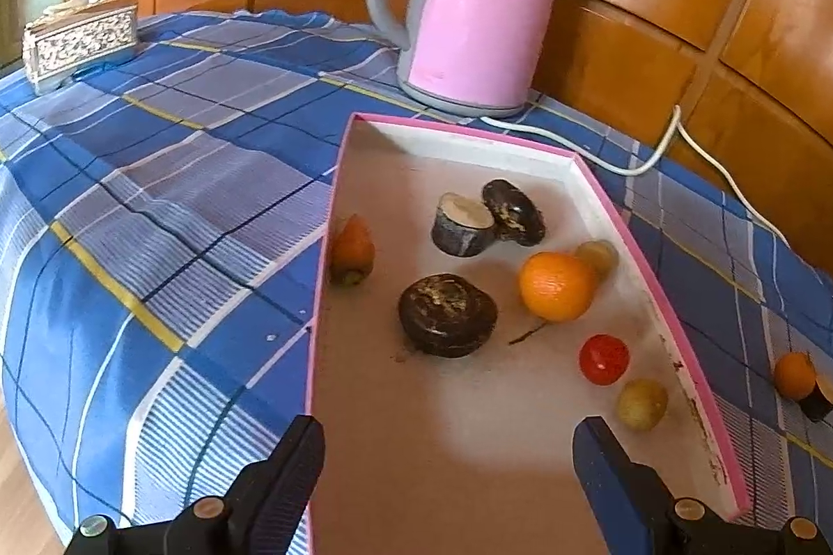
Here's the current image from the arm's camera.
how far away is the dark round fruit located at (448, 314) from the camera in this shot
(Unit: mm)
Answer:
The camera is 186 mm from the dark round fruit located at (448, 314).
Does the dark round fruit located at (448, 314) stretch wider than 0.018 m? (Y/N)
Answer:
Y.
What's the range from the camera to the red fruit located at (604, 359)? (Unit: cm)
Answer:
It's 19.6 cm away.
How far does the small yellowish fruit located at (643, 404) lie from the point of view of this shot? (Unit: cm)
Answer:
About 18.0 cm from the camera.
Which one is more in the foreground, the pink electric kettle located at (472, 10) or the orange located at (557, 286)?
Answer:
That would be the orange.
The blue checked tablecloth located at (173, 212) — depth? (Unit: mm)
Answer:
The camera is 220 mm from the blue checked tablecloth located at (173, 212).
